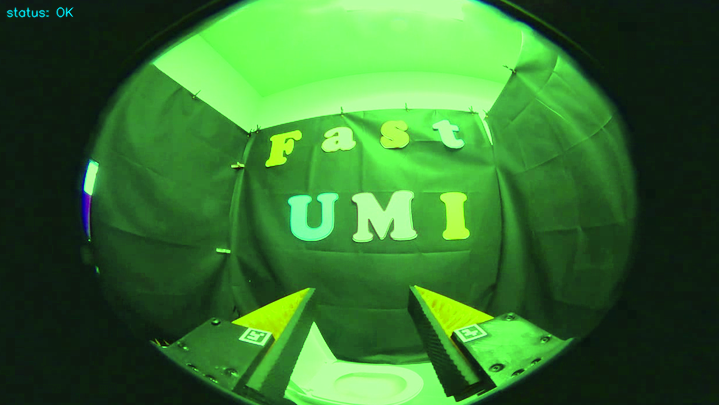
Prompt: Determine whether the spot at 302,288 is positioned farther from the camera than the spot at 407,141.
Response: No

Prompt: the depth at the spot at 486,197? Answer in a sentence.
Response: Seen from the camera, the spot at 486,197 lies at a depth of 944 millimeters.

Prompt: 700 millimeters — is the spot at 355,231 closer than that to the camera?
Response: No

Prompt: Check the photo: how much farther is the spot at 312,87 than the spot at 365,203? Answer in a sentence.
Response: From the viewpoint, the spot at 312,87 is farther than the spot at 365,203 by approximately 620 millimeters.

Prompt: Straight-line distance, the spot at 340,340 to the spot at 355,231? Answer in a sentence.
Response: The straight-line distance between the spot at 340,340 and the spot at 355,231 is 810 millimeters.

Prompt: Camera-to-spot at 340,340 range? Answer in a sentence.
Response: Judging by eye, the spot at 340,340 is 867 millimeters from the camera.

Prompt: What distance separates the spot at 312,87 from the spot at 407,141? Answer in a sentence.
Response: As the crow flies, the spot at 312,87 to the spot at 407,141 is 1404 millimeters.

